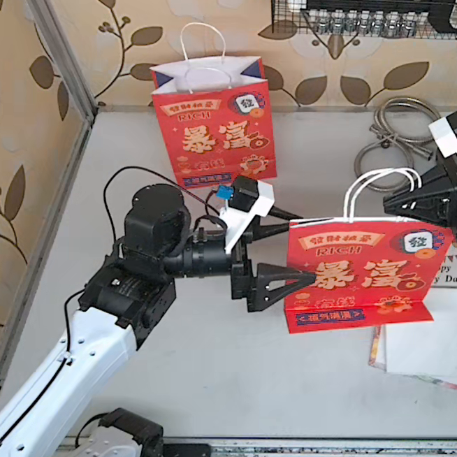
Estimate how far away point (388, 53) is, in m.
1.141
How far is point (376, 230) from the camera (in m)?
0.626
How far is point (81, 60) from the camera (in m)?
1.164
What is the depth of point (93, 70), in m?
1.187
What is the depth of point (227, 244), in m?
0.608
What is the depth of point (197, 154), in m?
1.009
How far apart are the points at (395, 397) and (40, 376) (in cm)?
55.6
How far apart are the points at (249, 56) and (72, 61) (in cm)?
45.8
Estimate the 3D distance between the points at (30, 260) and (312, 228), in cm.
71.3
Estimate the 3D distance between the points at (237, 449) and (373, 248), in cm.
40.3
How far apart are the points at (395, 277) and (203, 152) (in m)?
0.476
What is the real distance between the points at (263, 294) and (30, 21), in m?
0.794
